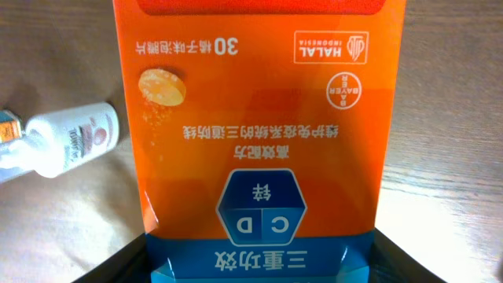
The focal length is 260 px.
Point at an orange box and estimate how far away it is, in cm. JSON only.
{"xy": [261, 77], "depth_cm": 6.1}
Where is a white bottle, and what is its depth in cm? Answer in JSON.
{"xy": [72, 134], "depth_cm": 25.4}
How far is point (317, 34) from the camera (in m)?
0.059
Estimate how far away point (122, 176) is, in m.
0.349
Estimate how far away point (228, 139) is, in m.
0.064
